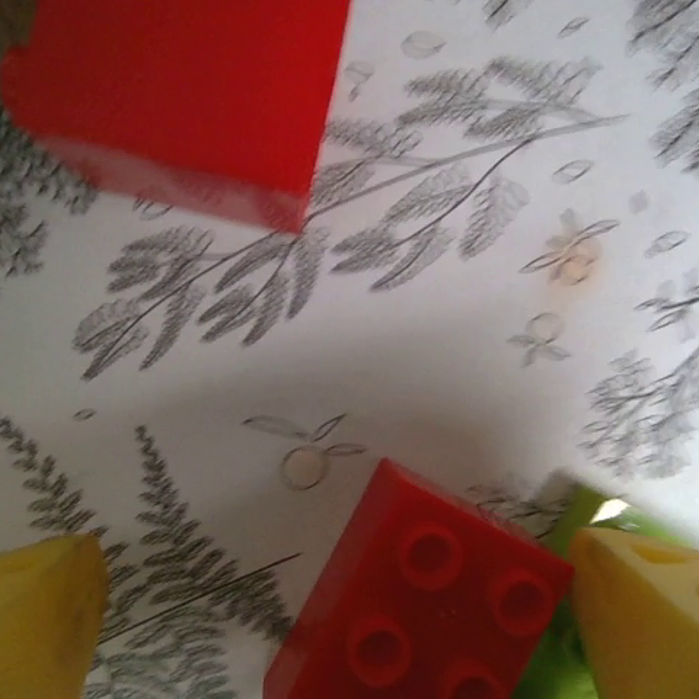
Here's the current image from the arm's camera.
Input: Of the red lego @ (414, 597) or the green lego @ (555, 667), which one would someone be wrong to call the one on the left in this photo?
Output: the green lego
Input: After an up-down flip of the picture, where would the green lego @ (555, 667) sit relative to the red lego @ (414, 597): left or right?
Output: right
